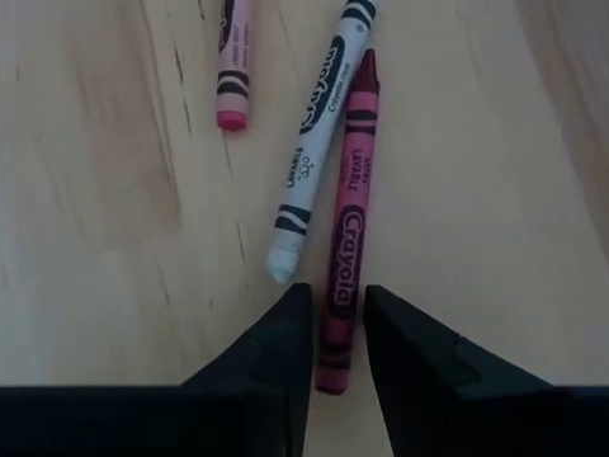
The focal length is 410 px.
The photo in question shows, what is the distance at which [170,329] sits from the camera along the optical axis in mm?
108

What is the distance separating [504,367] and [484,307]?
51 mm

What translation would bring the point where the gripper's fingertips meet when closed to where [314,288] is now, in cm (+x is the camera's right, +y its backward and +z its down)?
(-0.8, -0.1, -0.3)

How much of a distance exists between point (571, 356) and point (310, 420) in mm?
73

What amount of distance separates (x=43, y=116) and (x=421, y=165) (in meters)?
0.106

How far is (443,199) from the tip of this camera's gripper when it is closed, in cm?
4.0

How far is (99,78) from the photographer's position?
0.116 metres

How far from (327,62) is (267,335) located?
3.01 inches

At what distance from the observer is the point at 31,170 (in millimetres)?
112

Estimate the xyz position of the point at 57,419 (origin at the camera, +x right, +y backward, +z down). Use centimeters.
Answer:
(-2.1, -3.5, 1.7)

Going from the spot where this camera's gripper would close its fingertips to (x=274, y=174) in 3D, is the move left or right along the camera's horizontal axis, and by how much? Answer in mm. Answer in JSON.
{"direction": "left", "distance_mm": 18}

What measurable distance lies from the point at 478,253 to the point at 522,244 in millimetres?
13

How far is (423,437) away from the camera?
0.070 meters

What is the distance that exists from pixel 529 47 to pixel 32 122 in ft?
0.472

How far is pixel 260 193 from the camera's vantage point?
11.3 cm

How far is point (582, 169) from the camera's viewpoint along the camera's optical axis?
0.386 feet

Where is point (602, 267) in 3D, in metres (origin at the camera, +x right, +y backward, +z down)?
(0.083, -0.114, 0.011)

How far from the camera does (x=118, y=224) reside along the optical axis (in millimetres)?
111

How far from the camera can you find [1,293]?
108 millimetres

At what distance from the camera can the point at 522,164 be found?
0.117 m

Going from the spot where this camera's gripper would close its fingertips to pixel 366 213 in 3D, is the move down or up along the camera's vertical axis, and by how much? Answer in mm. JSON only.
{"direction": "up", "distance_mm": 23}

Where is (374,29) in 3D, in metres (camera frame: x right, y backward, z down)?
(0.020, -0.120, -0.058)
